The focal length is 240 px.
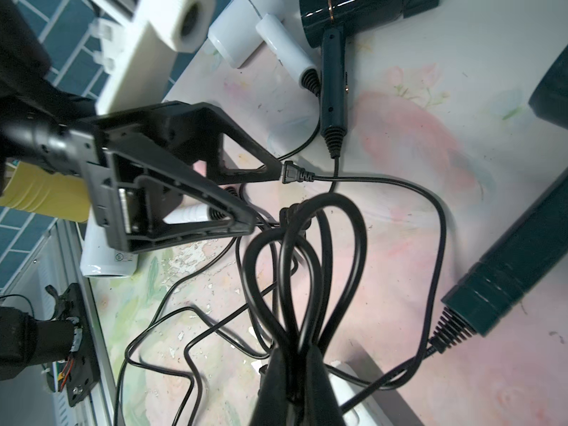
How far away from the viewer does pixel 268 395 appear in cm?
6.7

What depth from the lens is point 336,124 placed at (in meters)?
0.274

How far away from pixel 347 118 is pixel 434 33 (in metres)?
0.139

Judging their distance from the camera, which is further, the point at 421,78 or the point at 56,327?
the point at 56,327

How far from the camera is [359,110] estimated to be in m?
0.302

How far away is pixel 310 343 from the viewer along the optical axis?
0.089 meters

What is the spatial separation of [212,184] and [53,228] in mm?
668

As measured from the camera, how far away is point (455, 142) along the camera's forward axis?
0.799 ft

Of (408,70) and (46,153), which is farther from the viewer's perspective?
(408,70)

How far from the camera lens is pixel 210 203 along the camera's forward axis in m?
0.150

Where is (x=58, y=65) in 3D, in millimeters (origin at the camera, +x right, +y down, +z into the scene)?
(-407, -248, 448)

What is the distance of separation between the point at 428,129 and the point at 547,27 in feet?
0.446

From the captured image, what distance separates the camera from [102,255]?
1.185 feet

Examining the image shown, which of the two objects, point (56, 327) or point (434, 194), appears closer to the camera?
point (434, 194)

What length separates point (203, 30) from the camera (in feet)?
0.481

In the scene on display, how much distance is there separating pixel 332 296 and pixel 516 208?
0.182 metres

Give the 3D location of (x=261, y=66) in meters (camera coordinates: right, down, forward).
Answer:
(-0.037, -0.225, 0.404)

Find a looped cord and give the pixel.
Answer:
(336,199)
